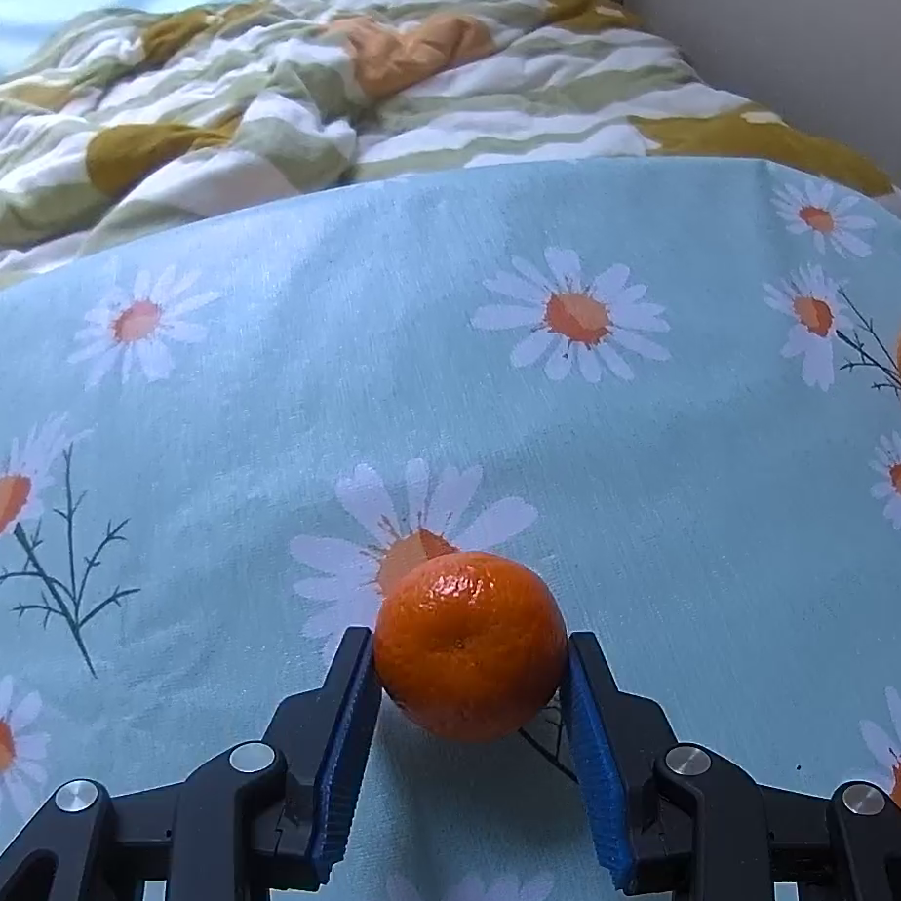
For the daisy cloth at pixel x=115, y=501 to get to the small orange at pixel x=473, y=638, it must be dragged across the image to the right.
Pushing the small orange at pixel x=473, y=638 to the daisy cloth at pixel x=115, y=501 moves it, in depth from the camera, farther
